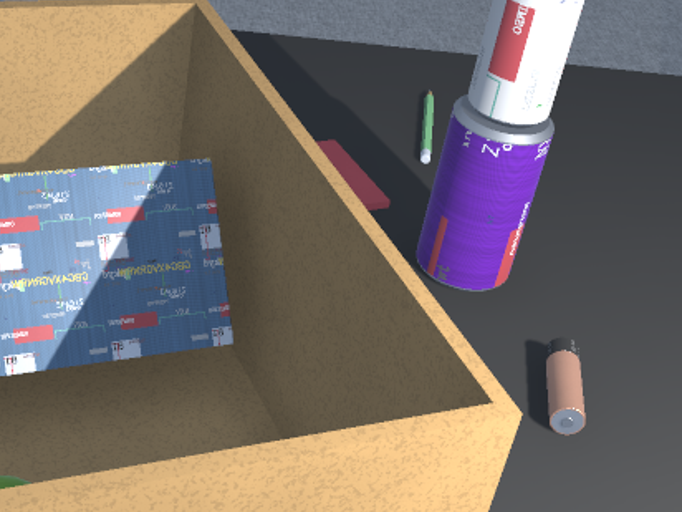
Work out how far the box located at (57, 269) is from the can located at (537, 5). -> Approximately 12.5 inches.
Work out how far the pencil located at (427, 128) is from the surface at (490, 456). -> Approximately 21.9 inches.
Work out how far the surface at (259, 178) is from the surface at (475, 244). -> Approximately 7.7 inches.
